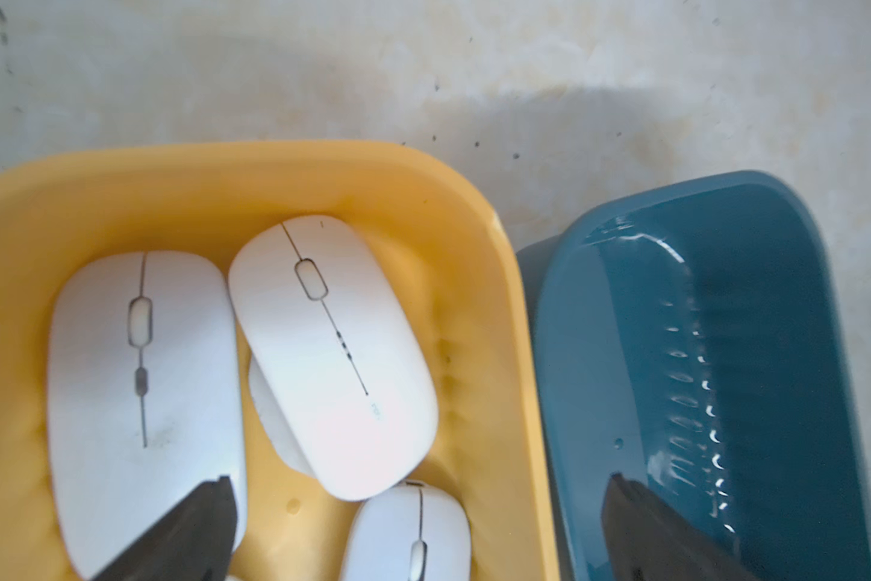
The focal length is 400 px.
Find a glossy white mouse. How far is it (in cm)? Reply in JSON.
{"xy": [408, 548], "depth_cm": 15.6}
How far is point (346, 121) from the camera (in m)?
0.18
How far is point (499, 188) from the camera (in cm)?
20.3
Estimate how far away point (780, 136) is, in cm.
27.6
